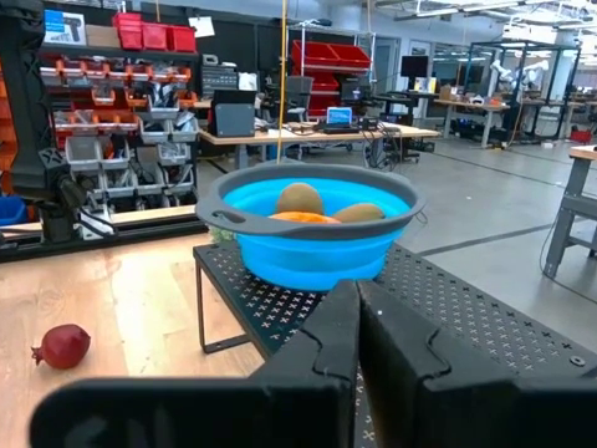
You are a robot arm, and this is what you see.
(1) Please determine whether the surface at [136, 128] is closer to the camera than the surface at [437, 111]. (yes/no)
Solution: yes
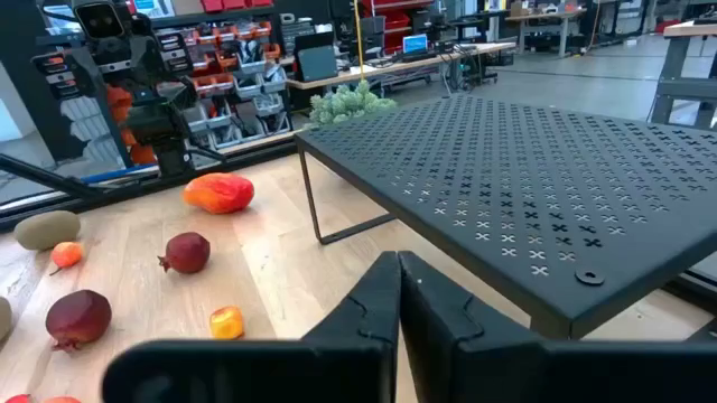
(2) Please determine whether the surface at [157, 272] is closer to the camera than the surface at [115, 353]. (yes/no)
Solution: no
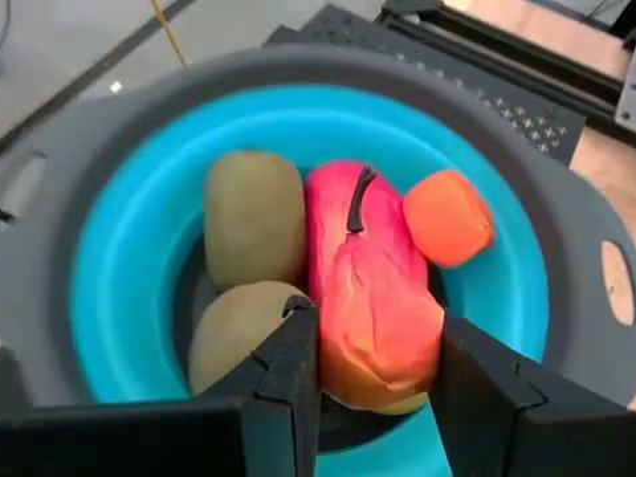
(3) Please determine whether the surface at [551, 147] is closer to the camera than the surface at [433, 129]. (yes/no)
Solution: no
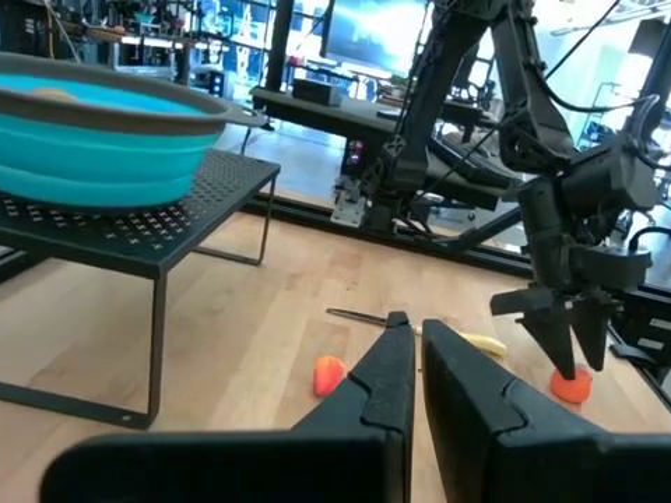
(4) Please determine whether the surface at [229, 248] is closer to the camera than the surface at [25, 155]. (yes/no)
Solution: no
